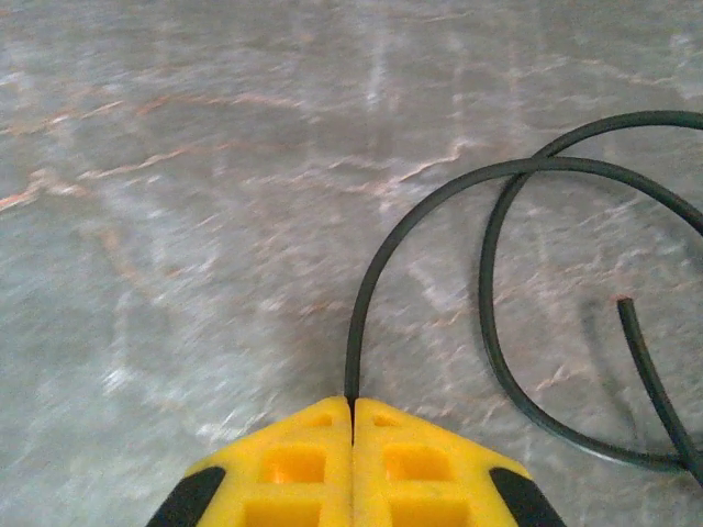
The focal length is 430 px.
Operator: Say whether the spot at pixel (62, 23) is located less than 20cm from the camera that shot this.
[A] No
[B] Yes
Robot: [B]
